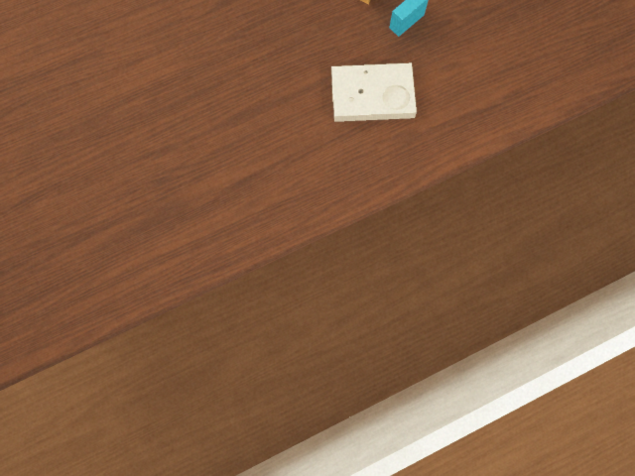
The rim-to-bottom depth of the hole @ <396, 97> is 7mm.
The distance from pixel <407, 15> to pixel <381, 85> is 129mm.
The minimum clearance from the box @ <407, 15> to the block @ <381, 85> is 66mm.
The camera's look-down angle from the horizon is 76 deg.
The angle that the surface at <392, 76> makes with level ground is 0 deg.
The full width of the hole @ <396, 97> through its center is 47mm.
